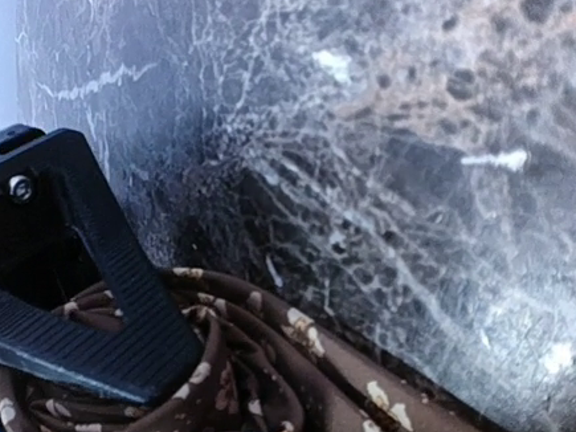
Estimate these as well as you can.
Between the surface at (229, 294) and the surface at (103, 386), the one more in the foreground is the surface at (103, 386).
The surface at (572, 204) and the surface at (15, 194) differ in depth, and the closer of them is the surface at (572, 204).
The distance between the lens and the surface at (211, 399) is 2.9 inches.
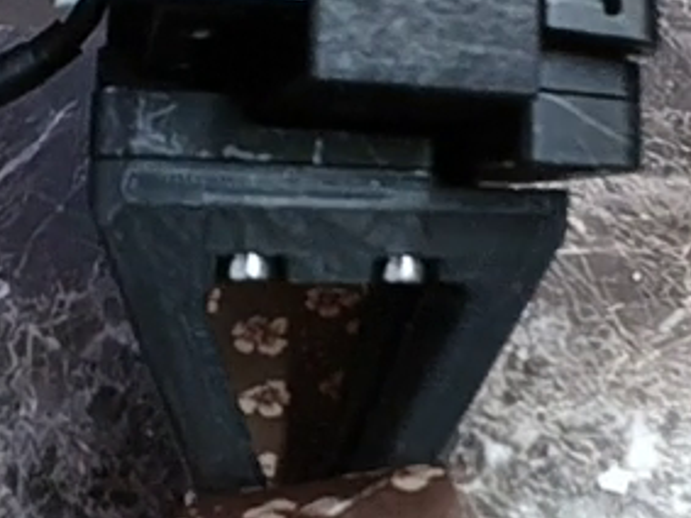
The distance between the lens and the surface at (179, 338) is 4.3 inches.
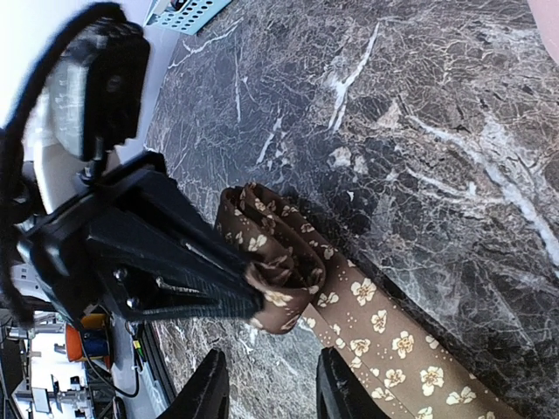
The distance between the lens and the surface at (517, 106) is 3.3 inches.
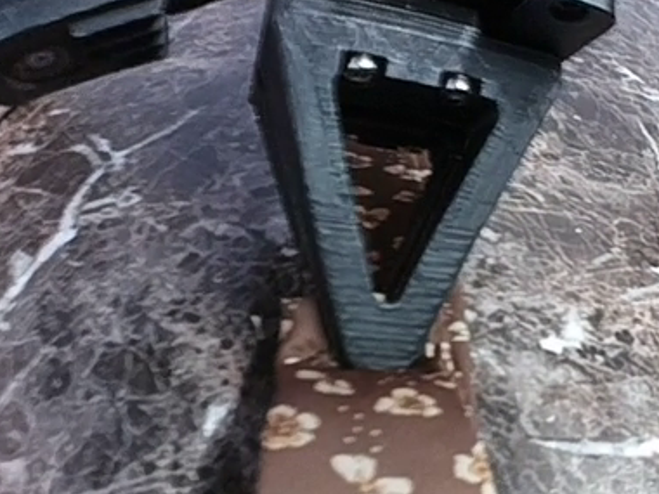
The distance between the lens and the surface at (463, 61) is 4.7 inches.
